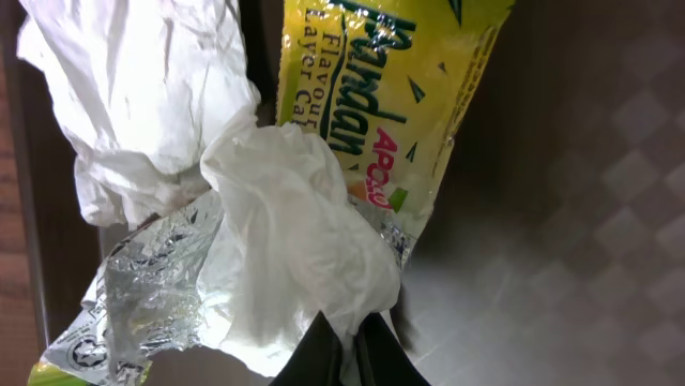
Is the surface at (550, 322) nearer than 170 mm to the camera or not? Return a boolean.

true

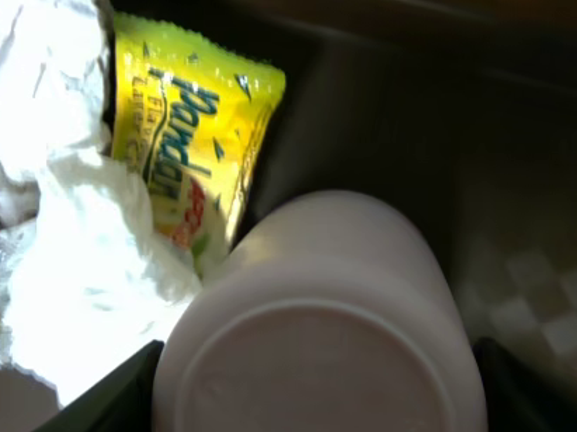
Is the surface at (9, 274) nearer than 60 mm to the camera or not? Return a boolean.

false

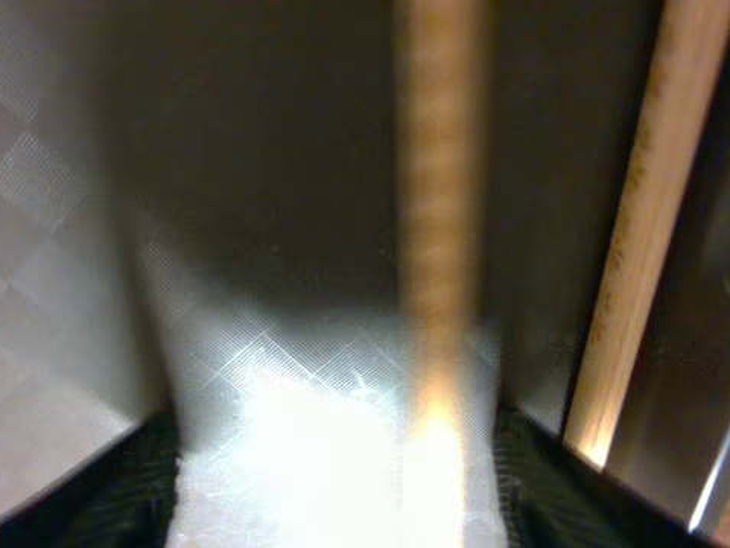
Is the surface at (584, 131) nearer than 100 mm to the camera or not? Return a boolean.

true

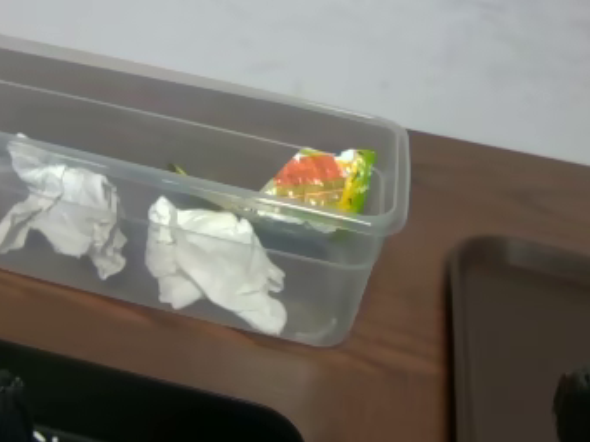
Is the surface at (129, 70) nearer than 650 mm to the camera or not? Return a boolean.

true

